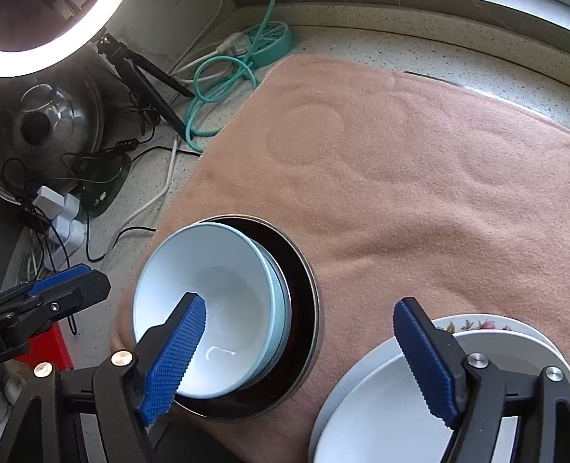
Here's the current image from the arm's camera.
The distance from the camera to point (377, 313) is 22 centimeters.
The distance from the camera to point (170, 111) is 39 centimeters.
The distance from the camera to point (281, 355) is 17 centimeters.
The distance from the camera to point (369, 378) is 15 centimeters.
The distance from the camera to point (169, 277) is 20 centimeters.
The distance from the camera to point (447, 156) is 24 centimeters.
